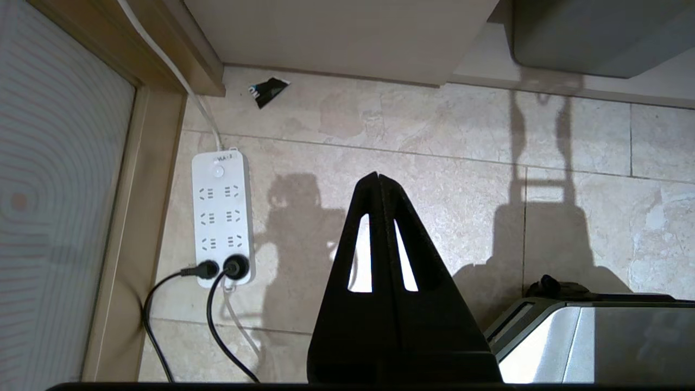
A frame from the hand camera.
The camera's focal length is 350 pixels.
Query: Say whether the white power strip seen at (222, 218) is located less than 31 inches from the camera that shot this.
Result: Yes.
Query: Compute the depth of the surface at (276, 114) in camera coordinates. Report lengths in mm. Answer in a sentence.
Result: The estimated depth of the surface at (276, 114) from the camera is 637 millimeters.
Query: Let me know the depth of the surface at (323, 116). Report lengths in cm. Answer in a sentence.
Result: From where the picture was taken, the surface at (323, 116) is about 63.8 centimeters away.
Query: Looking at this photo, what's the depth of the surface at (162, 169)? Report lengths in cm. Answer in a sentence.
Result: In camera coordinates, the surface at (162, 169) has a depth of 58.7 centimeters.
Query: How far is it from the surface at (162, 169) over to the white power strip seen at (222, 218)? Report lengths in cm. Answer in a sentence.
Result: The straight-line distance between the surface at (162, 169) and the white power strip seen at (222, 218) is 13.1 centimeters.
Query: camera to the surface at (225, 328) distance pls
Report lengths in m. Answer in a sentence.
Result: In camera coordinates, the surface at (225, 328) has a depth of 0.590 meters.
